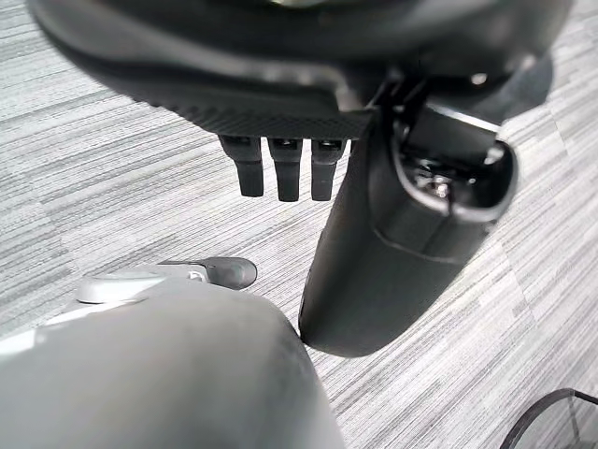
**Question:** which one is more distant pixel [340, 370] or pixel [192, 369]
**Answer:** Pixel [340, 370]

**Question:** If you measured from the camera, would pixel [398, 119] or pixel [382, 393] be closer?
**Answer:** Pixel [398, 119]

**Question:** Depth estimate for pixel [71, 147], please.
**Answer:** Roughly 20 inches

